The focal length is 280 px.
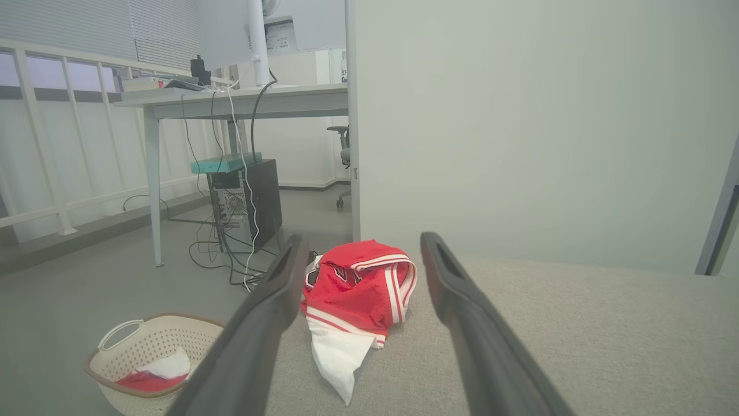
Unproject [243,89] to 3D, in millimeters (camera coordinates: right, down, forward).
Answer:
(-425, -441, 961)

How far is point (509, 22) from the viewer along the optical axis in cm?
68.3

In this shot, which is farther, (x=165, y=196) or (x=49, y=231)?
(x=165, y=196)

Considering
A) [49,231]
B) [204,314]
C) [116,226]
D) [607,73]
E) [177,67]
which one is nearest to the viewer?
[607,73]

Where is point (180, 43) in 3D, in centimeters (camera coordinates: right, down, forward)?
(-159.4, -149.2, 235.0)

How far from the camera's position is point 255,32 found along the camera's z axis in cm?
94.6

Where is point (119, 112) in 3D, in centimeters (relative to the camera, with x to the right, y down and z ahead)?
(-173.2, -73.9, 191.5)

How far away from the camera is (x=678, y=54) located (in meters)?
0.607

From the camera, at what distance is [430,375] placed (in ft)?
0.963

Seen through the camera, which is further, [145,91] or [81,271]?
[81,271]

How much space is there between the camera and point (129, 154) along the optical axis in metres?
2.045

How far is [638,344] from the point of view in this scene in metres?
0.309

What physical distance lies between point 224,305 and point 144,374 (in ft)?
1.405

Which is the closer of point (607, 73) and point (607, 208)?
point (607, 73)

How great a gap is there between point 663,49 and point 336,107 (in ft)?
2.788

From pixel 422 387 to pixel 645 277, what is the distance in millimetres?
461

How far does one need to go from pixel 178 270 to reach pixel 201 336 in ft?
2.653

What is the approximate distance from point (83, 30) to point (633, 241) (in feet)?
9.848

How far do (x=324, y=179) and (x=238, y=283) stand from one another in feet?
6.626

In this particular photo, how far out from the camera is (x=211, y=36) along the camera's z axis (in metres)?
1.107

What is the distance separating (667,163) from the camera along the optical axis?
2.216 feet

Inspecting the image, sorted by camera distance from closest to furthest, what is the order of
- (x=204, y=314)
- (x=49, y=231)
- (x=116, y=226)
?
1. (x=204, y=314)
2. (x=49, y=231)
3. (x=116, y=226)

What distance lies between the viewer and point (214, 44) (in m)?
1.107
